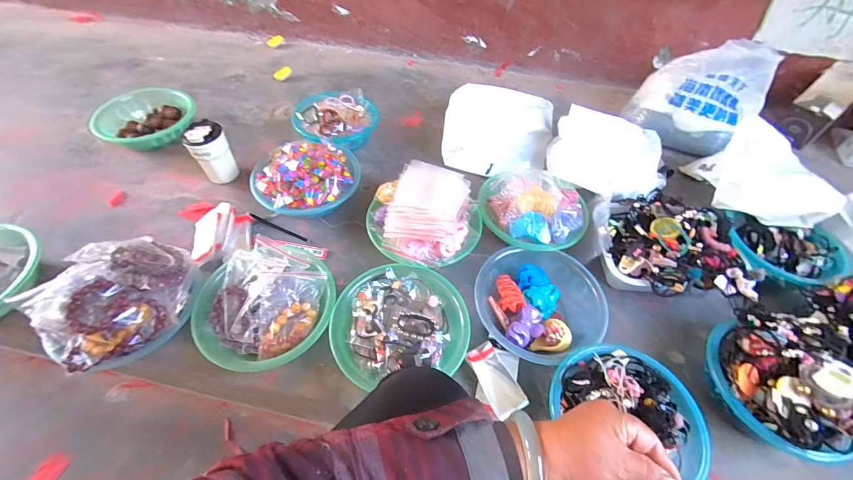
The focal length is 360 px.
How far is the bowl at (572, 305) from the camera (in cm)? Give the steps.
Edge pixels: (475, 306), (608, 306)
True size ≈ 25.8 cm
Size in the image = 608 − 475 = 133 px
Distance from the camera = focal length × true size ÷ size in the image = 360 × 25.8 ÷ 133 = 69.8 cm
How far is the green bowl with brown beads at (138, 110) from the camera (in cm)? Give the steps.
Edge pixels: (88, 119), (193, 118)
True size ≈ 28.2 cm
Size in the image = √((193 − 88)² + (119 − 118)²) = 105 px
Distance from the camera = focal length × true size ÷ size in the image = 360 × 28.2 ÷ 105 = 96.7 cm
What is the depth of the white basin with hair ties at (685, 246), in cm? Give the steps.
Edge pixels: (605, 225), (763, 278)
True size ≈ 34.5 cm
Size in the image = √((763 − 605)² + (278 − 225)²) = 167 px
Distance from the camera = focal length × true size ÷ size in the image = 360 × 34.5 ÷ 167 = 74.4 cm
